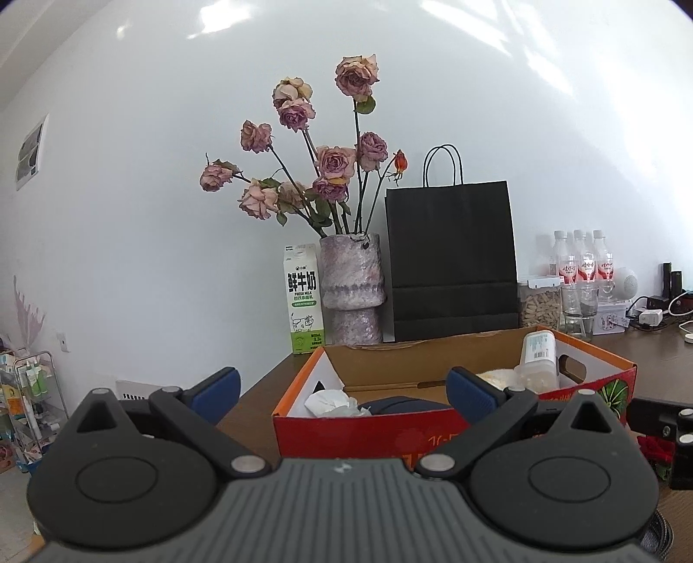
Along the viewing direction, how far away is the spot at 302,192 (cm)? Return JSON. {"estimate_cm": 66.9}
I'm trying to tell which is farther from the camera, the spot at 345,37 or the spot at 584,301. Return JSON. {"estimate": "spot at 345,37"}
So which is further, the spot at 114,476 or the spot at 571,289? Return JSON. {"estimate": "spot at 571,289"}
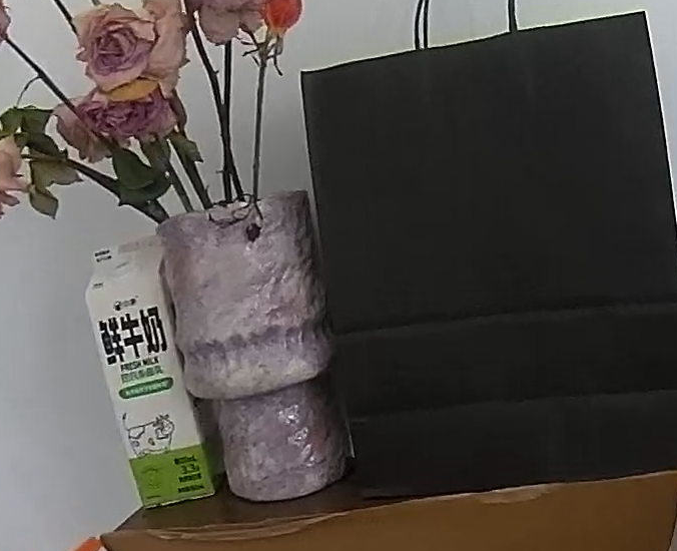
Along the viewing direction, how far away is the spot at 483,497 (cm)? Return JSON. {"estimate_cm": 34.7}
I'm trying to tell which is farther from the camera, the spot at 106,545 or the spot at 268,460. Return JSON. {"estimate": "spot at 268,460"}
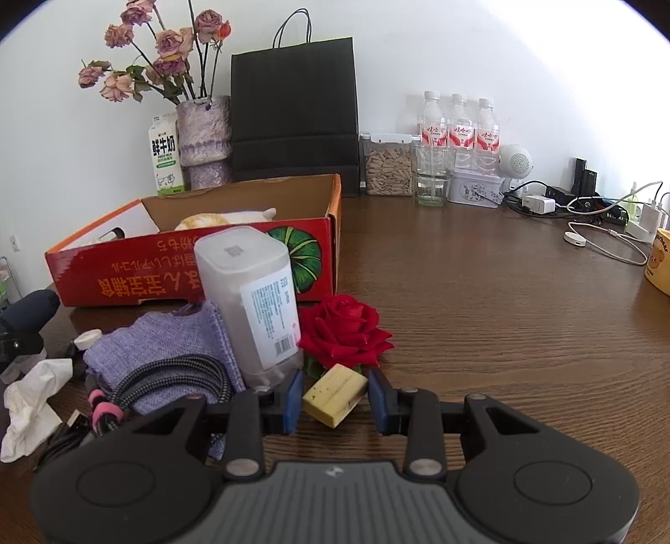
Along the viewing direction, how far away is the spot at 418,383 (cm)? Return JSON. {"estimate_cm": 18.6}
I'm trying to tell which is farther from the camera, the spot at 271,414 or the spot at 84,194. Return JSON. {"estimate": "spot at 84,194"}
